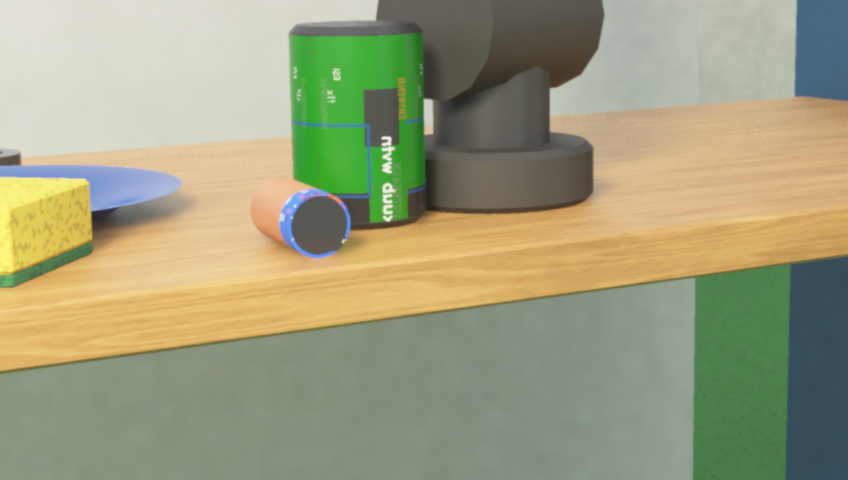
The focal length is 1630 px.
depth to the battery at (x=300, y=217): 804 millimetres
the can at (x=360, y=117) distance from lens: 872 millimetres
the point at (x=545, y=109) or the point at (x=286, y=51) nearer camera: the point at (x=545, y=109)
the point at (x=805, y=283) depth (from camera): 1591 millimetres
